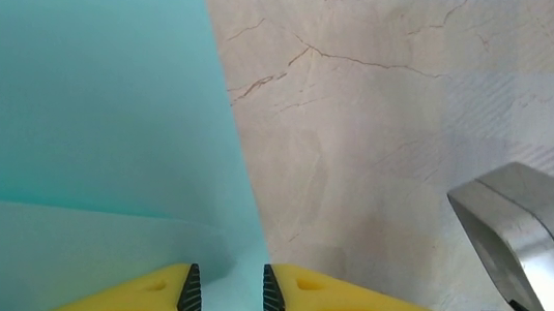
fingertip centering move for the cyan sheet at column 57, row 88 (millimeters; use signs: + is left and down)	30, -48
